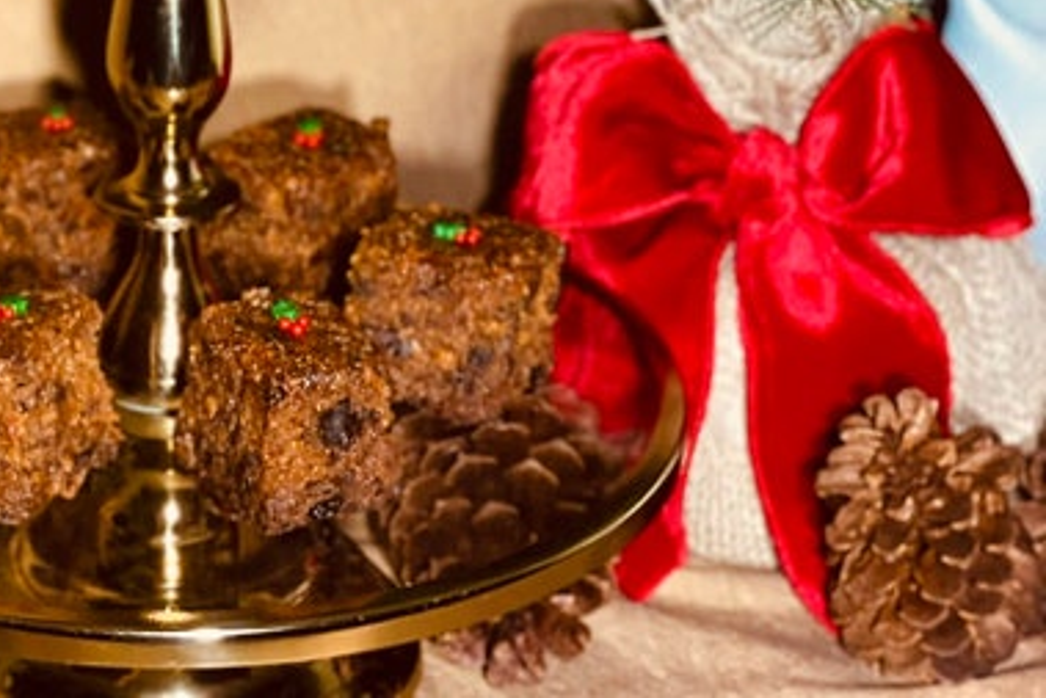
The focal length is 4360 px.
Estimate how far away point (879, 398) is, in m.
1.208
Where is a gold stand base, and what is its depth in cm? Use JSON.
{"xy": [211, 685], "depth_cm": 114.7}
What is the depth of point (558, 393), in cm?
120.3
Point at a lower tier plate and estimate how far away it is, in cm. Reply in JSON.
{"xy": [106, 536], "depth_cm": 113.1}
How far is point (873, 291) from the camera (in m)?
1.233
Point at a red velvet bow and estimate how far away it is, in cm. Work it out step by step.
Location: (779, 230)
Endpoints: (658, 42), (823, 616)
Apparent span = sqrt((823 - 658)^2 + (616 - 42)^2) = 597 px
Actual span ≈ 17.0 cm
Distance from the camera = focal length * actual span / apparent span = 4360 * 17.0 / 597 = 124.2 cm
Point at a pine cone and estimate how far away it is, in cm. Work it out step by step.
Location: (500, 520)
Endpoints: (495, 417), (514, 680)
Apparent span = sqrt((514 - 495)^2 + (680 - 417)^2) = 264 px
Actual span ≈ 7.0 cm
Distance from the camera = focal length * actual span / apparent span = 4360 * 7.0 / 264 = 115.6 cm
